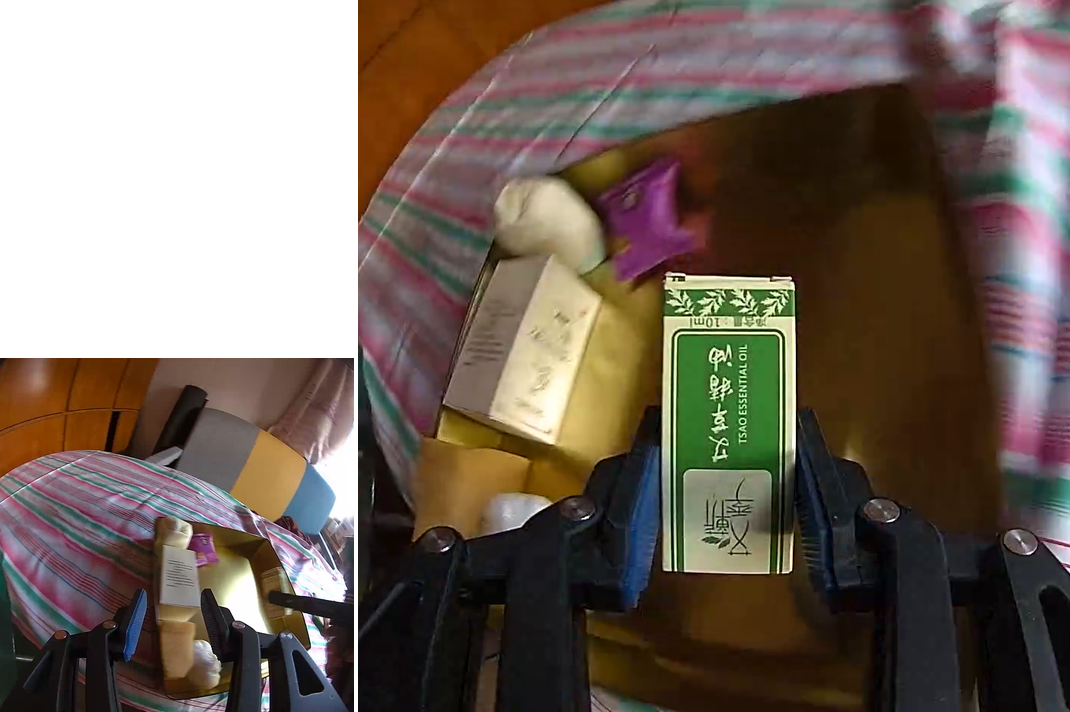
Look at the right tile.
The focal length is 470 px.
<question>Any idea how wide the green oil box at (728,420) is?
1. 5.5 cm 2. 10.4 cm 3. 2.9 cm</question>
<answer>3</answer>
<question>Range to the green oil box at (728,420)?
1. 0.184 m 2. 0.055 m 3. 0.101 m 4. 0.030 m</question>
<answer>3</answer>
